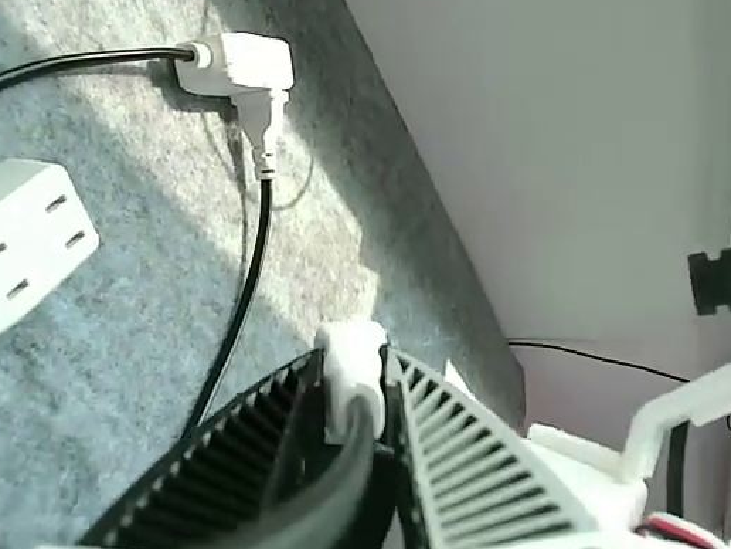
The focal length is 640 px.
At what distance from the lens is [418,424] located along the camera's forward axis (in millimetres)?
103

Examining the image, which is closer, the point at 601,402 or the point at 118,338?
the point at 118,338

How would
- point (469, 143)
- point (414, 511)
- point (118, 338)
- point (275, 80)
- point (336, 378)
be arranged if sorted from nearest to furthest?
point (414, 511)
point (336, 378)
point (118, 338)
point (275, 80)
point (469, 143)

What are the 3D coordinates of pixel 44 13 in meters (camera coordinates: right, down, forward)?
(-0.101, -0.082, 0.204)

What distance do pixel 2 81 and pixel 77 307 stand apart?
0.070 m

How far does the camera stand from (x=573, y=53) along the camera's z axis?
409mm

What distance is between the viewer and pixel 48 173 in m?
0.174

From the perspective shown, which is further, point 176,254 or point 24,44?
point 176,254

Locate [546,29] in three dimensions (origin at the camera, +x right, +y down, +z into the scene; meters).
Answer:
(0.112, -0.152, 0.399)

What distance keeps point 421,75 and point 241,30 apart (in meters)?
0.177

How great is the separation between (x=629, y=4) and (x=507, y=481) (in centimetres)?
36.4

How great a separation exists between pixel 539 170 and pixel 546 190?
0.024 m

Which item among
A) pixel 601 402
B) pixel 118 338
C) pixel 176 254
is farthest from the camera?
pixel 601 402

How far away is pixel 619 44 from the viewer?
0.396m

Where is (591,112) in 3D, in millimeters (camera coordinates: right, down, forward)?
(157, -112, 444)

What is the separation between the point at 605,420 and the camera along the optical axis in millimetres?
824

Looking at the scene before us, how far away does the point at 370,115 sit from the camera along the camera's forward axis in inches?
17.17

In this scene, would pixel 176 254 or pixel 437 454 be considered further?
pixel 176 254

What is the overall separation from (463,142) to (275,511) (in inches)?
17.27

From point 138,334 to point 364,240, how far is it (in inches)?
8.06

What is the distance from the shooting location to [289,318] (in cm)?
32.0

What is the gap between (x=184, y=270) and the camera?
0.830 ft

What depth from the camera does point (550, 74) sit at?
426 mm
